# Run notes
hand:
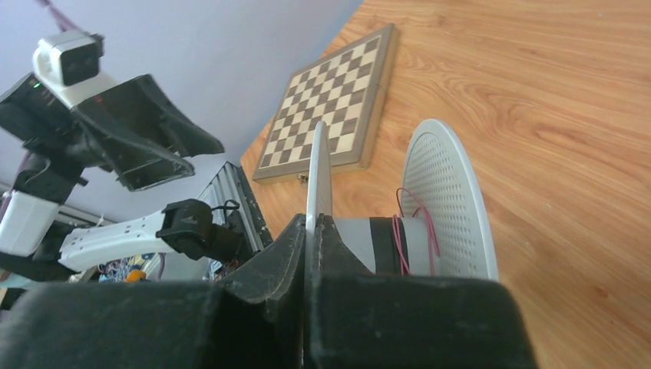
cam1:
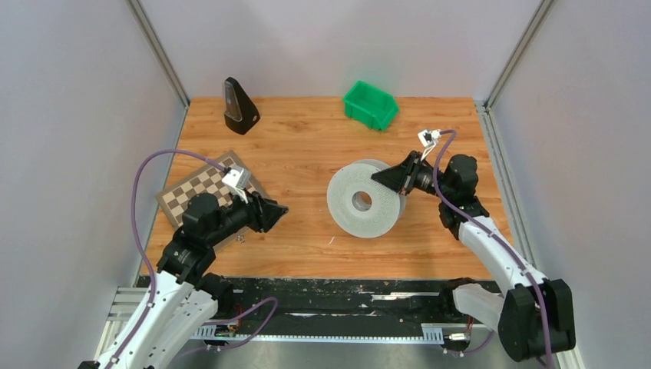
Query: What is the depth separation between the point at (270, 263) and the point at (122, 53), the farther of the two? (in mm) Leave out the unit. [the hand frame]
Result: 576
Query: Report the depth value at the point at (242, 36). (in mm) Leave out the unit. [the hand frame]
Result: 731
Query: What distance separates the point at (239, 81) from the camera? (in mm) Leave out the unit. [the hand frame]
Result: 775
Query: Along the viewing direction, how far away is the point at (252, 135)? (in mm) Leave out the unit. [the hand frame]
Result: 852
